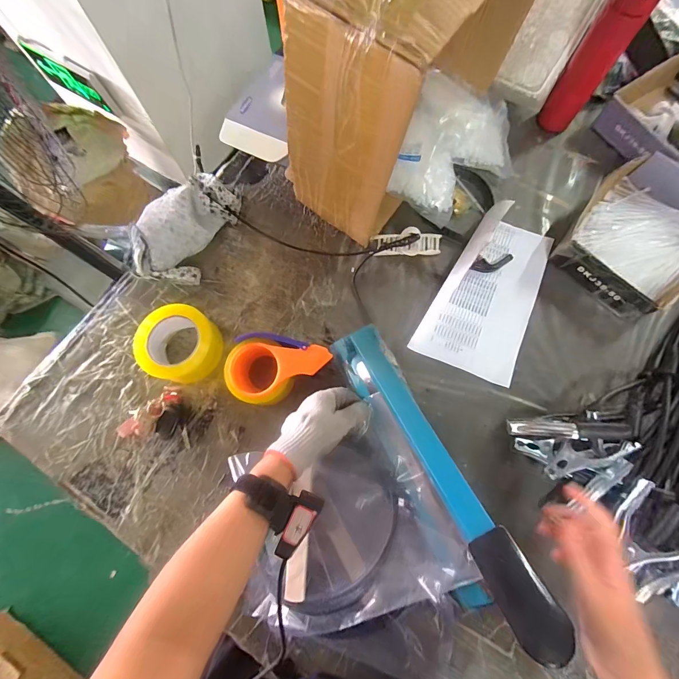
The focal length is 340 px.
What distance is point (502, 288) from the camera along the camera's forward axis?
0.600 metres

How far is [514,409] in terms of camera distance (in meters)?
0.537

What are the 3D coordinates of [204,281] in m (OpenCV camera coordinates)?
(-0.240, -0.102, 0.607)

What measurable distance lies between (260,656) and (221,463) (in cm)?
25.9

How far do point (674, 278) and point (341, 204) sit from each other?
559 millimetres

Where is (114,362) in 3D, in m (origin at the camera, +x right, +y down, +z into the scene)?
(-0.376, 0.039, 0.570)

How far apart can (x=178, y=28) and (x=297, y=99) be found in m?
0.816

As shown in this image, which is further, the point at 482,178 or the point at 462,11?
the point at 482,178

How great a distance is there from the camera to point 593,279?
563 millimetres

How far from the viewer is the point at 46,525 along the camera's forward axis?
1.163 metres

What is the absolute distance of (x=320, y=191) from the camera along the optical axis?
0.547 meters

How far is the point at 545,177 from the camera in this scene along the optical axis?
66.0 centimetres

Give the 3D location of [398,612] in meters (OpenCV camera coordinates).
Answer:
(0.081, 0.375, 0.468)

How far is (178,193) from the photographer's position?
24.11 inches

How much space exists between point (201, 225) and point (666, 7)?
1.008 m

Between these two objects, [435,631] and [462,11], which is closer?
[462,11]

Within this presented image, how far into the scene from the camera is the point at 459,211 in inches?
24.97

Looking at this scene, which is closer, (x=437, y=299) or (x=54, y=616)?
(x=437, y=299)

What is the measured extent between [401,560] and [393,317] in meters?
0.356

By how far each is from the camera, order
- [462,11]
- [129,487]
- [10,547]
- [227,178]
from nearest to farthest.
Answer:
[462,11] < [129,487] < [227,178] < [10,547]

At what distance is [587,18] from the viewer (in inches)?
22.84

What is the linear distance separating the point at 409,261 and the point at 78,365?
590mm

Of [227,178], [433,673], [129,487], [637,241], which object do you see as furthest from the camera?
[227,178]
